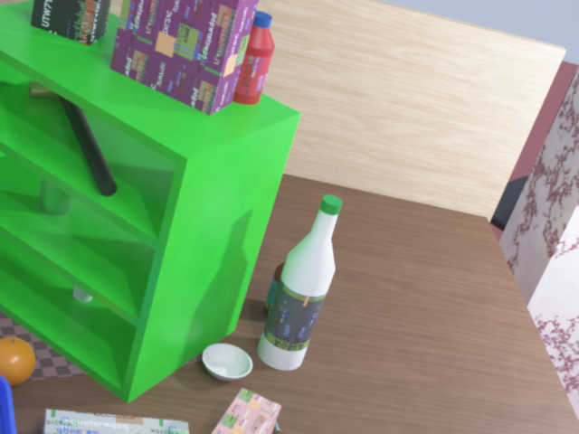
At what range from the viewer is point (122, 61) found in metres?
1.312

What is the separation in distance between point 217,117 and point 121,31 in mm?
178

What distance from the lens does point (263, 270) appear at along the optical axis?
175.1 cm

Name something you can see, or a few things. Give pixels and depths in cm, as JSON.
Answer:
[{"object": "hammer", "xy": [82, 138], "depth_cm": 136.5}, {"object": "bowl", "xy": [226, 362], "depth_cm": 149.2}]

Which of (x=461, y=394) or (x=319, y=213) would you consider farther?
(x=461, y=394)

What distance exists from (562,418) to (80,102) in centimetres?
96.5

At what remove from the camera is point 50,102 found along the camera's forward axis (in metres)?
1.480

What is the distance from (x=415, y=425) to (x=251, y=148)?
20.82 inches

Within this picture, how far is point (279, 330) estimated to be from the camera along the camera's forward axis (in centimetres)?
148.7

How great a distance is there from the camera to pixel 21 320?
4.710 ft

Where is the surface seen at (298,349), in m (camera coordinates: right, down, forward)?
(0.015, 0.211, 1.507)

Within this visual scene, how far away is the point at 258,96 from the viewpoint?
4.440 feet

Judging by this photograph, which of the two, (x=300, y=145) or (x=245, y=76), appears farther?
(x=300, y=145)

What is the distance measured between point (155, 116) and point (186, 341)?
37.4cm

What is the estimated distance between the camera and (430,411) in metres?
1.533

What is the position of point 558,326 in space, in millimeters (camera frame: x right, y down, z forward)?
(636, 260, 2238)

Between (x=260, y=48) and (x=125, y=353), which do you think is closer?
(x=260, y=48)

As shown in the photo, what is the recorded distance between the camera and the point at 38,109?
144.9 cm
